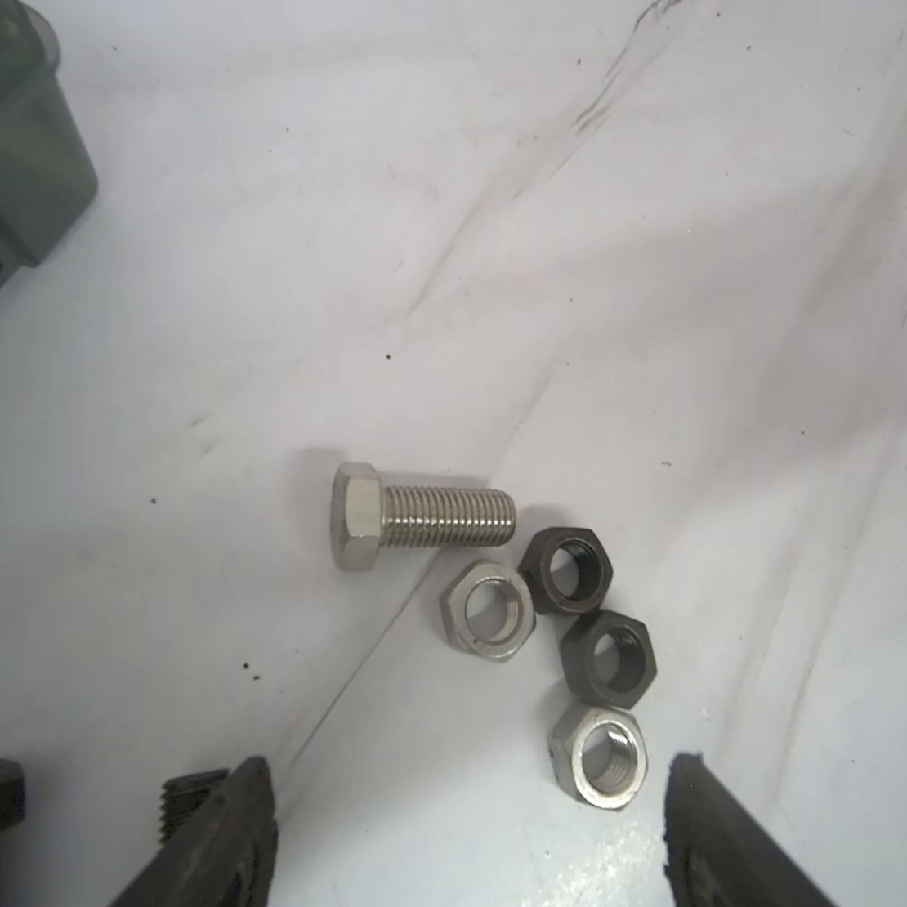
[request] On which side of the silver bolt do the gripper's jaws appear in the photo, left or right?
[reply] Right
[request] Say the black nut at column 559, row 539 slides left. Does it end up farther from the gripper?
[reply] No
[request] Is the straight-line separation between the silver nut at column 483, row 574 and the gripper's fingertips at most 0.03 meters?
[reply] No
